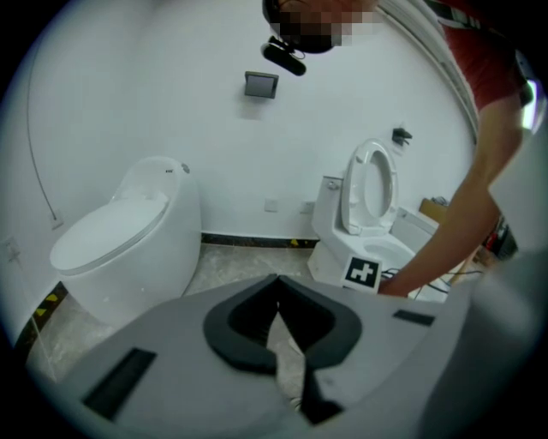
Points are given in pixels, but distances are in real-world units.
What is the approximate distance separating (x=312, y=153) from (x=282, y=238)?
25.08 inches

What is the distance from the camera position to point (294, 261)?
2.907 feet

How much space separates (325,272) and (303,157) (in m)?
0.696

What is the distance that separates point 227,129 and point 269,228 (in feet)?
2.284

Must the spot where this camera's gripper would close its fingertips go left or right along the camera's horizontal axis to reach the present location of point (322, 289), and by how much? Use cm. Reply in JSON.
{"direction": "right", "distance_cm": 2.6}

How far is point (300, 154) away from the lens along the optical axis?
0.736 meters

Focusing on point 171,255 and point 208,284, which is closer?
point 171,255

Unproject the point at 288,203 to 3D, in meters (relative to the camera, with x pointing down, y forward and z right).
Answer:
(-0.089, 0.862, 0.096)

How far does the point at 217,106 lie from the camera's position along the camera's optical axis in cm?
56.3

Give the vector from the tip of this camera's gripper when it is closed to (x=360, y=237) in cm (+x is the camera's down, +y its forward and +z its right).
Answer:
(3.7, 39.7, 37.4)

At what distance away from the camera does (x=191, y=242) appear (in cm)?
54.9

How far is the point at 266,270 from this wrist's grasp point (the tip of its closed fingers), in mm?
735

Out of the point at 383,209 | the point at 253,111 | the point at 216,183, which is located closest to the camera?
the point at 383,209

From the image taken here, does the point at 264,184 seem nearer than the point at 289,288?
No

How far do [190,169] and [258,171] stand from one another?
426 mm

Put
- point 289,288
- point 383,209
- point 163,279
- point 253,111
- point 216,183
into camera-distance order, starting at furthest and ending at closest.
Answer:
1. point 216,183
2. point 253,111
3. point 383,209
4. point 163,279
5. point 289,288

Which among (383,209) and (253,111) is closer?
(383,209)

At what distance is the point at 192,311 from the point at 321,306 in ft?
0.233

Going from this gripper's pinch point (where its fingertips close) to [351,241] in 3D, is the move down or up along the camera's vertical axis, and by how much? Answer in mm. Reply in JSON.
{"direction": "down", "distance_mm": 45}

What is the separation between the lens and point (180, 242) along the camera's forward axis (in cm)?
45.8

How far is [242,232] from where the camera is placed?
918 mm

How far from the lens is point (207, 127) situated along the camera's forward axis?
605 mm

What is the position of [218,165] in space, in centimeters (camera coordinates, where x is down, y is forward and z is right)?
(-30.5, 70.8, -33.5)

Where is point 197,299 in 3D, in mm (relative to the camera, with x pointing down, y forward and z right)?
(52, 65, -48)

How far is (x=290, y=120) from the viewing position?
64.5 centimetres

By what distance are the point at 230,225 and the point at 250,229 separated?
142 mm

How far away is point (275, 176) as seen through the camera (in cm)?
77.6
